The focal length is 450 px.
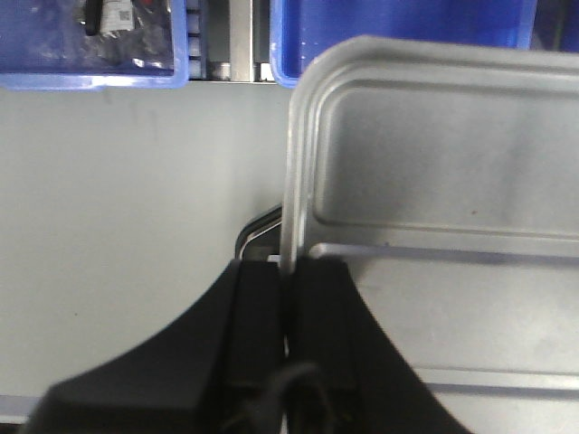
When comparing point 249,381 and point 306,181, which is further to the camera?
point 306,181

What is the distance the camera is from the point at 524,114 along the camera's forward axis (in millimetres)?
126

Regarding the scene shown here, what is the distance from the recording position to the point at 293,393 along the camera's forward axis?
0.07 meters

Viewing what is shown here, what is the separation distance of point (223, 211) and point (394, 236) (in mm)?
817

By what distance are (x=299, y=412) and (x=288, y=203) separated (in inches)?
2.41

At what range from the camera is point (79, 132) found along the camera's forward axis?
913 mm

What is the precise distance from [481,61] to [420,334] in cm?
8.4

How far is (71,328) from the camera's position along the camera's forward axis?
99.1 cm

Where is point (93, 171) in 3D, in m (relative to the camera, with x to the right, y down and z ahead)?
(-0.386, -0.052, 0.926)

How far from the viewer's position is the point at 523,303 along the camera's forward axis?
0.14 metres

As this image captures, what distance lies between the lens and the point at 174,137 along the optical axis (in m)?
0.91

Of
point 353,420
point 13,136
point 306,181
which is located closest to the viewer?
point 353,420

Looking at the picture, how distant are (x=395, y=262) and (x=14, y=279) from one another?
3.432 feet

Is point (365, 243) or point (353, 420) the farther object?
point (365, 243)

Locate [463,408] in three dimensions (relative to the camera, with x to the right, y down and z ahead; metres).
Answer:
(0.062, 0.071, 0.150)

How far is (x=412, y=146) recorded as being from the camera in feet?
0.42

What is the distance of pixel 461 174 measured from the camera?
0.13 m

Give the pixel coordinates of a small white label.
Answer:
(120, 12)

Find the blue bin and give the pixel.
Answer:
[90,55]
